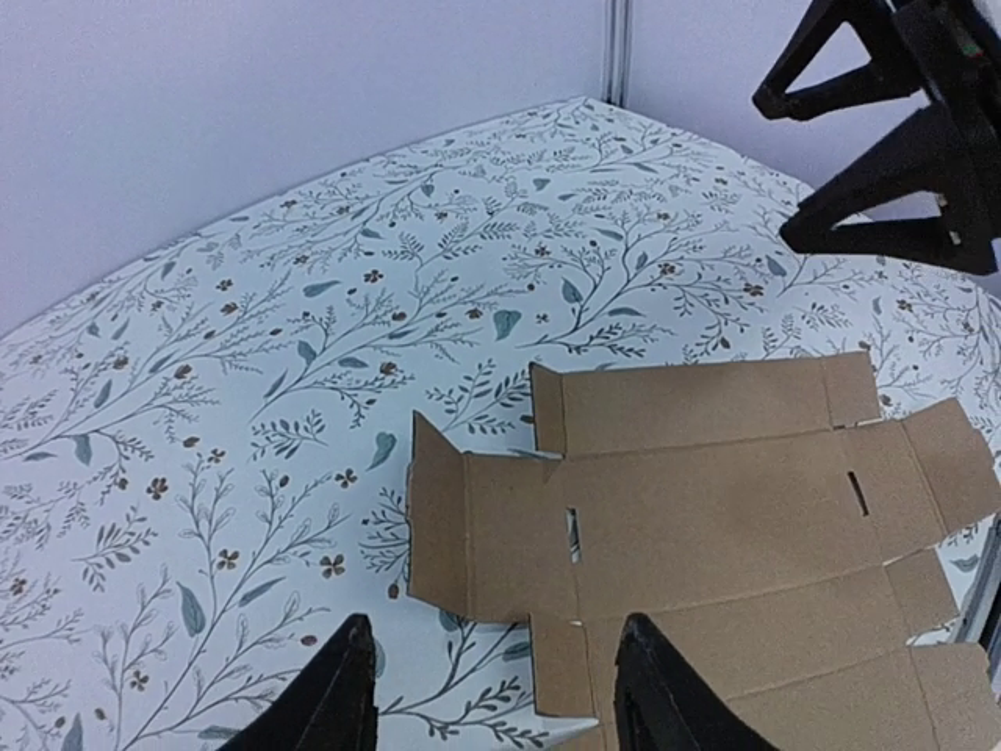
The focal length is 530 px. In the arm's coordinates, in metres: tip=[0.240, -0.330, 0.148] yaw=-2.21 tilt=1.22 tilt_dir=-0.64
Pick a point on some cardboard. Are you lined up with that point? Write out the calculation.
Cardboard: at (745, 504)
Where the gripper would land, going straight down: (502, 728)
Gap right in the image ≈ 0.135 m
Gap up in the image ≈ 0.108 m
Image right, in the arm's axes = (cos(yaw), sin(yaw)) = (cos(-2.21), sin(-2.21)) = (-0.597, -0.803)
Image up, in the arm's axes = (-sin(yaw), cos(yaw)) = (0.803, -0.597)
Move = gap right × image right + gap up × image up = 0.135 × (-0.597, -0.803) + 0.108 × (0.803, -0.597) = (0.006, -0.173) m
Goal = tip + move = (0.240, -0.330) + (0.006, -0.173) = (0.246, -0.503) m
Length of the move = √(0.006² + (-0.173)²) = 0.173 m
Lined up (within 0.02 m)? 0.173 ≥ 0.02, so no
